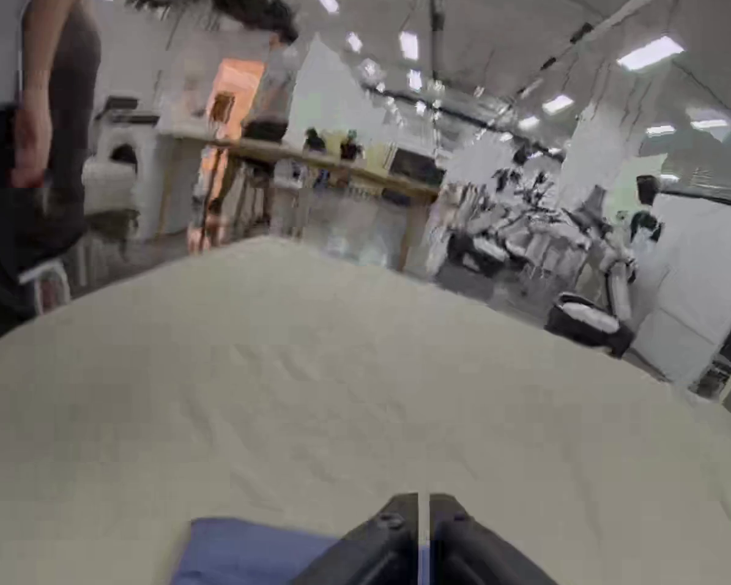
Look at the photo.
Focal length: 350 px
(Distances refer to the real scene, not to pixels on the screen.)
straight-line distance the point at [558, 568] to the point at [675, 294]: 3.52 m
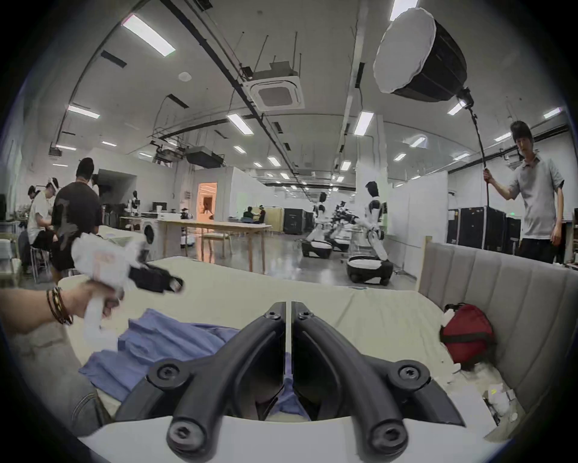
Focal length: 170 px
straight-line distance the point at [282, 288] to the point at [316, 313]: 0.31 m
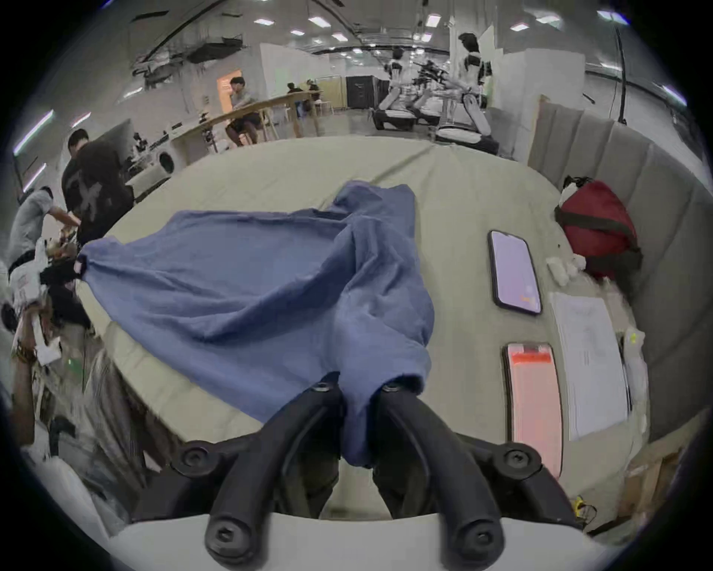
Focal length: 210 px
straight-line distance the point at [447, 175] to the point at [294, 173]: 0.41 m
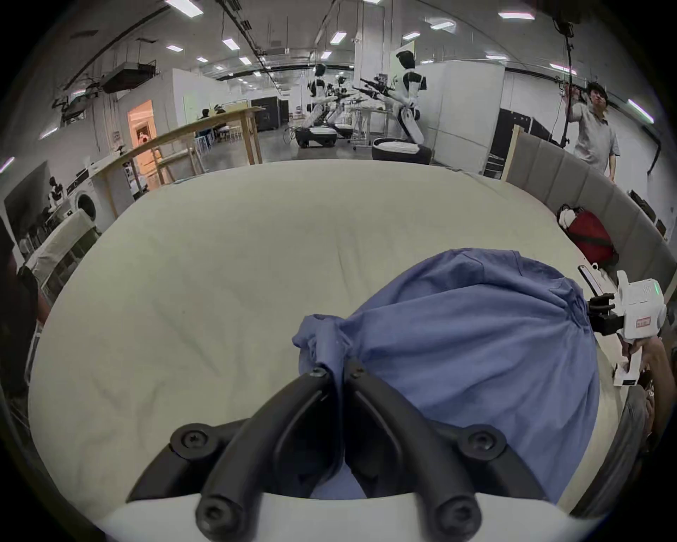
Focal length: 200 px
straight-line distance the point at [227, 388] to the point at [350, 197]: 0.43 m
